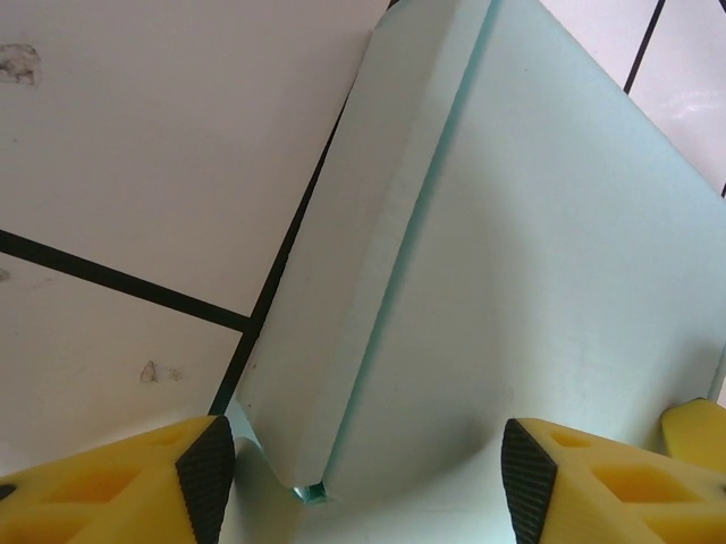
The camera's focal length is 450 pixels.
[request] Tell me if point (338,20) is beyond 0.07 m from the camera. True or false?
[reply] True.
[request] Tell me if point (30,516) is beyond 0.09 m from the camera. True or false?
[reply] False.
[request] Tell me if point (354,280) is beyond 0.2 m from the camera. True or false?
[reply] False.
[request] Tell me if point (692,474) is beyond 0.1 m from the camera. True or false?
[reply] False.
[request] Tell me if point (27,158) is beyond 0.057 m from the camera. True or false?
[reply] True.
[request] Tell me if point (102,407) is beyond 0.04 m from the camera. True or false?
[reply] True.
